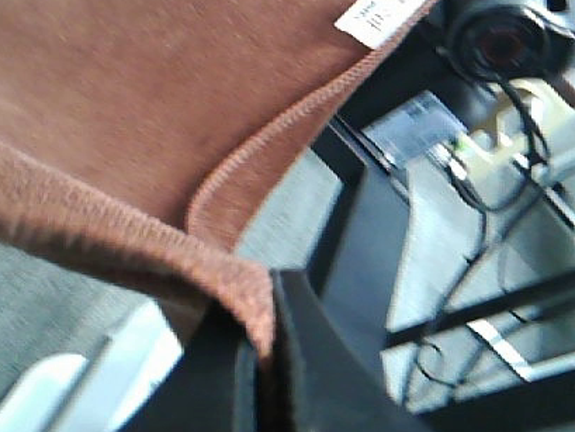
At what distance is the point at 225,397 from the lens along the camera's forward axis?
8.1 centimetres

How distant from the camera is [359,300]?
468 millimetres

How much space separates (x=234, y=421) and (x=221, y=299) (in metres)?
0.029

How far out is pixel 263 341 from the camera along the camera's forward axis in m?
0.097

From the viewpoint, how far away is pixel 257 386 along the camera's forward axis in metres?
0.092

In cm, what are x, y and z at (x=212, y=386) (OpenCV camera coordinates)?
(-0.9, 2.0, 8.3)

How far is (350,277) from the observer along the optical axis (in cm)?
47.0

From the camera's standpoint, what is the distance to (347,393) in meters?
0.083

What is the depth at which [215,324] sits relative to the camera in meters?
0.098

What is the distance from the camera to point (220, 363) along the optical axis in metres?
0.088

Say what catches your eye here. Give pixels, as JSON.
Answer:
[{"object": "towel", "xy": [66, 17]}]

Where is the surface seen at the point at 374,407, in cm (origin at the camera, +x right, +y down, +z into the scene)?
(0.9, 2.1, 8.0)
